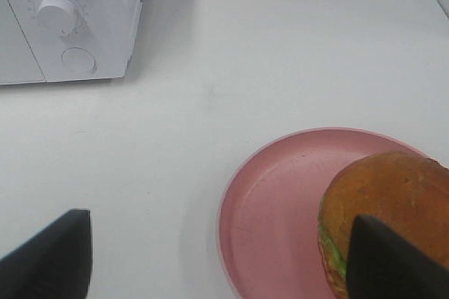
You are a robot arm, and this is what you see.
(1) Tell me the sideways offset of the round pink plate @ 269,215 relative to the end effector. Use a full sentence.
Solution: The horizontal offset in the image from the tool tip to the round pink plate @ 269,215 is 4.1 cm to the right.
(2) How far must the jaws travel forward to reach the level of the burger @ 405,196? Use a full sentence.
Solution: Counting only the direction the gripper points, the burger @ 405,196 is ahead of the jaw tips by 15.7 cm.
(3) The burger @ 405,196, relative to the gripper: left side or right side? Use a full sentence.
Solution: The side of the gripper that the burger @ 405,196 is on is the right.
